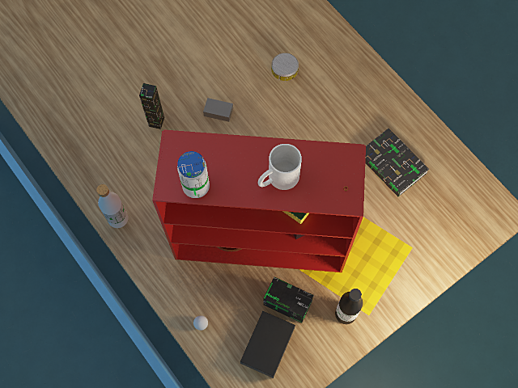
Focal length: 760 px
Subtracting the depth of the mug at (282, 162) from that of pixel (265, 132) gives 57 cm.
As the crow flies, the box at (151, 106) to the mug at (282, 162) is 59 cm.
Between the bottle at (349, 306) and the can at (285, 66), the one that comes first in depth is the bottle.
Pixel (282, 308) appears at a camera distance of 203 cm.
Seen from the camera, the box at (151, 106) lies at a depth of 217 cm.
